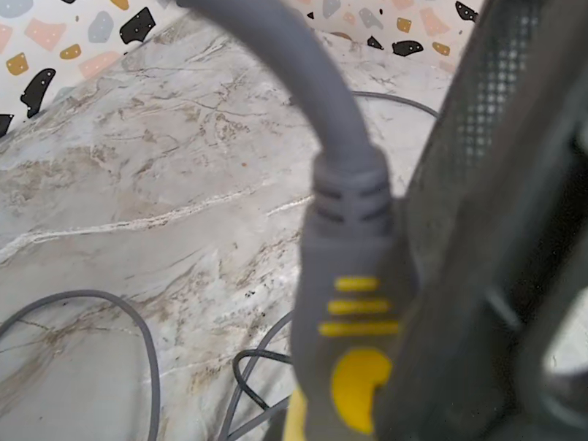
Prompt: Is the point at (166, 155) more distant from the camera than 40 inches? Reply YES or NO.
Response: NO.

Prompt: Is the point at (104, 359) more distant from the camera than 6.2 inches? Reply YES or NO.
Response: YES.

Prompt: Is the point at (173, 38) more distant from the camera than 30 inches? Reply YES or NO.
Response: NO.

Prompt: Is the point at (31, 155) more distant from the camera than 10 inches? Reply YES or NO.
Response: YES.

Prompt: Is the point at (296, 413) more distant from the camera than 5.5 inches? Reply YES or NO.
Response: NO.

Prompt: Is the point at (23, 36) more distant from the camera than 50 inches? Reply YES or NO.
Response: NO.

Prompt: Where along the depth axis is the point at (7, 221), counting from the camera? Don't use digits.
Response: Nineteen inches.

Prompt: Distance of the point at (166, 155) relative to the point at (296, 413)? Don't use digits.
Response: Eighteen inches.

